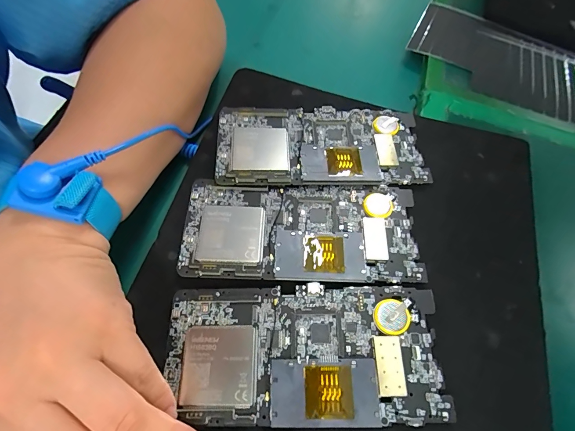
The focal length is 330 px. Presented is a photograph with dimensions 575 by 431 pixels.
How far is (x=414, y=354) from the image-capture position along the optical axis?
18.3 centimetres

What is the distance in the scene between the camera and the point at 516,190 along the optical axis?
235 mm

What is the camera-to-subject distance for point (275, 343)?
0.621ft

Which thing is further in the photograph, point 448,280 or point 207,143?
point 207,143

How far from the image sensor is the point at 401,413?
0.561ft

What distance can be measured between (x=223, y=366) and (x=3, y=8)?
236mm

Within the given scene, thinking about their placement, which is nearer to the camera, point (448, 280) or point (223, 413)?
point (223, 413)

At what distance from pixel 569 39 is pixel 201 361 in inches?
18.46

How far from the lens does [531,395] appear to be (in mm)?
177

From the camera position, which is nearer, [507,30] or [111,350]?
[111,350]

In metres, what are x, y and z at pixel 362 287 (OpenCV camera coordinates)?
(0.046, 0.044, 0.199)

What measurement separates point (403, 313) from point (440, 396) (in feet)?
0.147

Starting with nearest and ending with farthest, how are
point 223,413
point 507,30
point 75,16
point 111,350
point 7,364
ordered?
point 7,364, point 111,350, point 223,413, point 75,16, point 507,30

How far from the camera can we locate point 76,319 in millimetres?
139

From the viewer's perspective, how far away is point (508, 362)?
0.186m

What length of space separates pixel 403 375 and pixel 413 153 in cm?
15.4

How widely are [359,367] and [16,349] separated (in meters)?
0.157

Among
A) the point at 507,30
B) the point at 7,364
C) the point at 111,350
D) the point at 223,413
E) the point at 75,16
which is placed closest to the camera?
the point at 7,364

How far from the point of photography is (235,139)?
9.64 inches

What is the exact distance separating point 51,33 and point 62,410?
0.207 metres

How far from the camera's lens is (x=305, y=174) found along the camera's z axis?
0.760ft

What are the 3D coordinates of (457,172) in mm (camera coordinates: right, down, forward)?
(127, -32, 244)

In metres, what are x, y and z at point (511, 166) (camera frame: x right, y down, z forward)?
(0.168, -0.037, 0.244)
